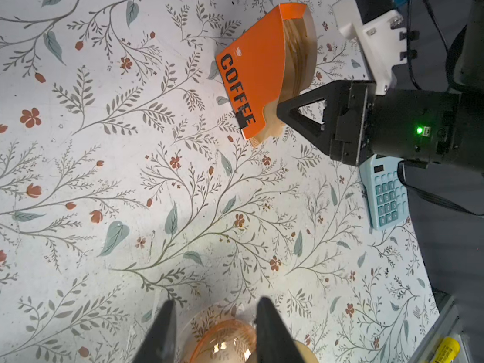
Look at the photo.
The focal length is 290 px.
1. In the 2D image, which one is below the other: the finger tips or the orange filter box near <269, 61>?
the finger tips
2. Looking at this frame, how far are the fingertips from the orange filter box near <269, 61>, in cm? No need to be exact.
27
